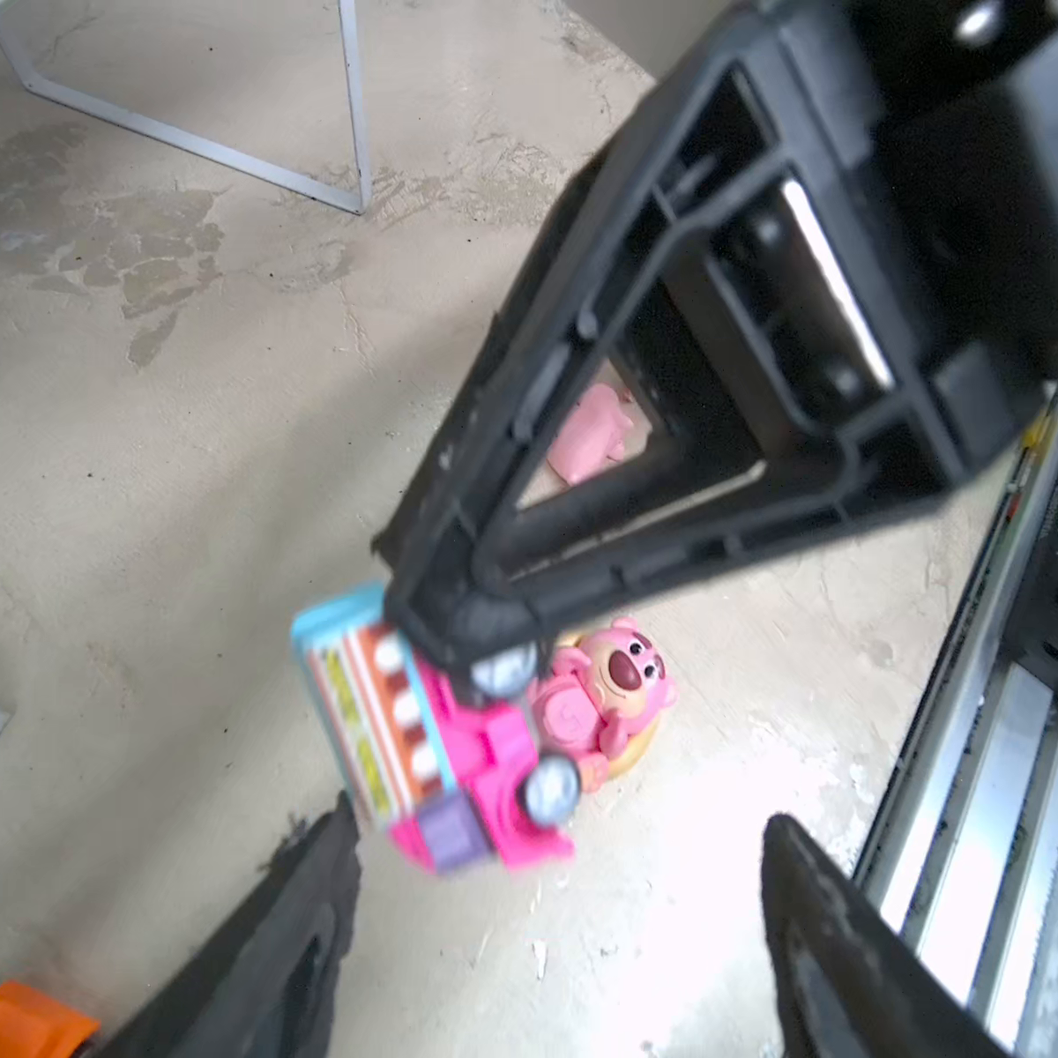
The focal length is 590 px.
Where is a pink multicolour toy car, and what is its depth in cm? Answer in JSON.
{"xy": [450, 780], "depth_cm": 9.0}
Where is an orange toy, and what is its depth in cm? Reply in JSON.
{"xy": [16, 1016], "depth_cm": 15.6}
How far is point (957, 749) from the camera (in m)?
0.265
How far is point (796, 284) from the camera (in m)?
0.076
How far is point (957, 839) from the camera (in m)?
0.248
